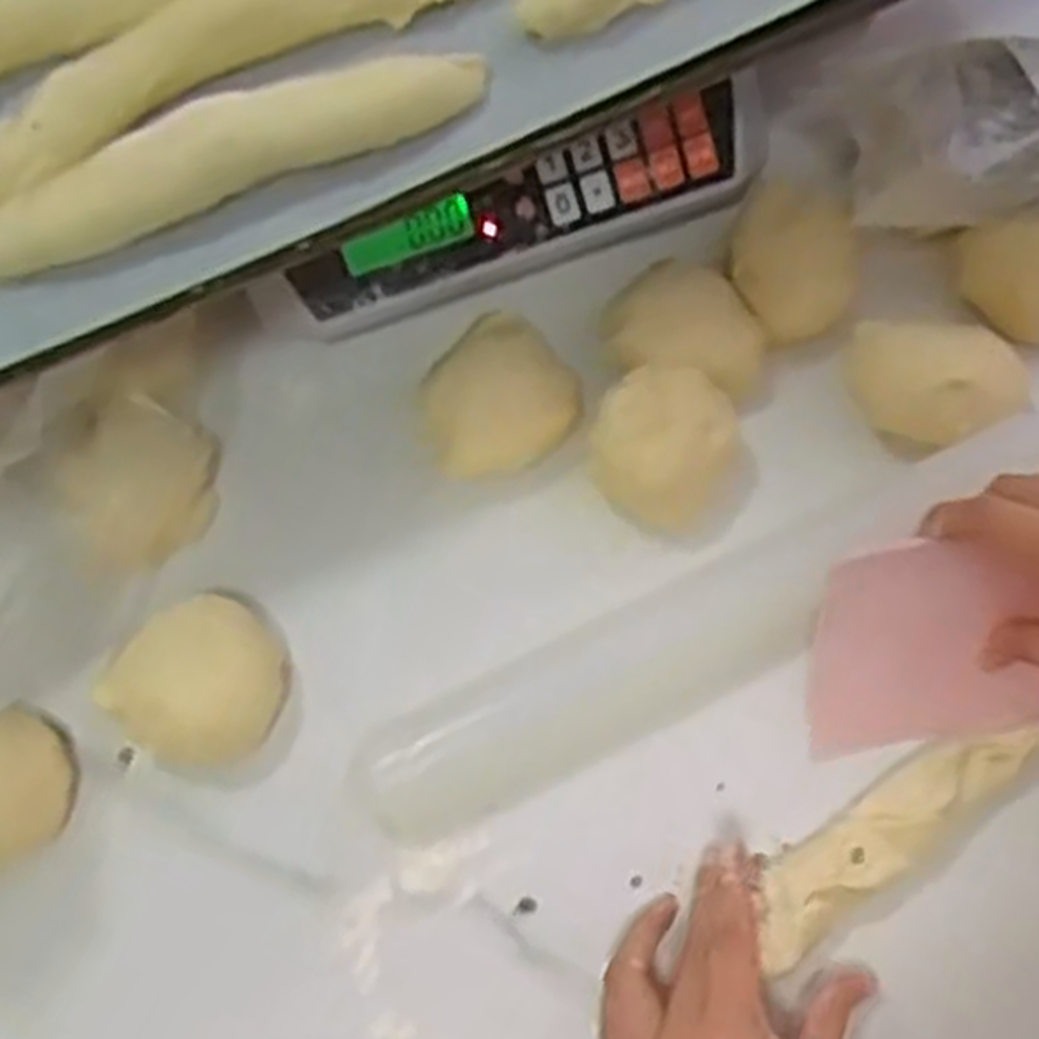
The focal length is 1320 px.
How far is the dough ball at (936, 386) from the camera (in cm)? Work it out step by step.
Edges: (846, 384), (1030, 384)
Real span ≈ 7.8 cm
Apparent span = 1030 − 846 = 184 px
Distance from the camera = focal length × real span ÷ apparent span = 1320 × 7.8 ÷ 184 = 56.0 cm
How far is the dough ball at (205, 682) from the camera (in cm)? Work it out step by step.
Edges: (266, 617), (134, 749)
Real span ≈ 7.4 cm
Apparent span = √((266 − 134)² + (749 − 617)²) = 187 px
Distance from the camera = focal length × real span ÷ apparent span = 1320 × 7.4 ÷ 187 = 52.2 cm
